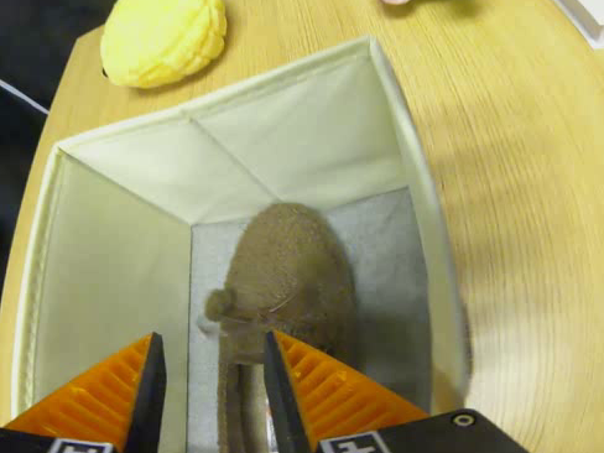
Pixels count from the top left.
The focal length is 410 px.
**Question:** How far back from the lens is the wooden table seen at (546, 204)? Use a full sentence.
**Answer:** The estimated depth of the wooden table seen at (546, 204) from the camera is 26.5 centimeters.

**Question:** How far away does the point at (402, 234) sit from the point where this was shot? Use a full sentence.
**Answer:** The estimated depth of the point at (402, 234) from the camera is 29.2 centimeters.

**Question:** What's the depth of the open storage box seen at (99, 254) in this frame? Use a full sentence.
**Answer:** Seen from the camera, the open storage box seen at (99, 254) lies at a depth of 23.0 centimeters.

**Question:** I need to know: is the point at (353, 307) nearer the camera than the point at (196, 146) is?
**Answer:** No

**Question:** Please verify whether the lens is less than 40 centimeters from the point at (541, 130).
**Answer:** Yes

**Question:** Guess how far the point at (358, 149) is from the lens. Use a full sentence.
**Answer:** The camera is separated from the point at (358, 149) by 22.8 centimeters.

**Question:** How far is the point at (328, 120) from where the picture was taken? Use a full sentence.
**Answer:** The camera's distance to the point at (328, 120) comes out to 19.9 centimeters.

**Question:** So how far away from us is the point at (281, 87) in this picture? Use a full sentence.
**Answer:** The camera sees the point at (281, 87) at a depth of 17.3 centimeters.

